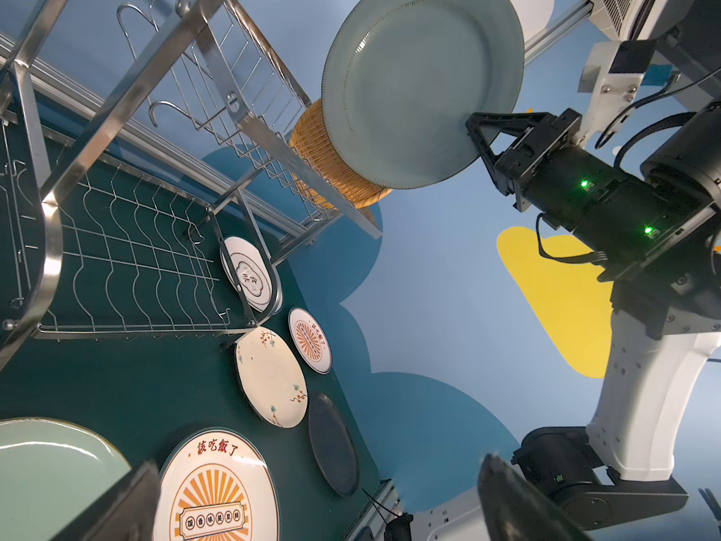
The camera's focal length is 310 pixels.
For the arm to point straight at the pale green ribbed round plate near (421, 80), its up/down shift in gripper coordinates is 116 millimeters up.
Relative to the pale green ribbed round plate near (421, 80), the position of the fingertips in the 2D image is lower.
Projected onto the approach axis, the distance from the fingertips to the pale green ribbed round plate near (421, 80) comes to 350 millimeters.
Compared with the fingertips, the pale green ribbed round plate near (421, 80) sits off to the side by 114 millimeters to the right.
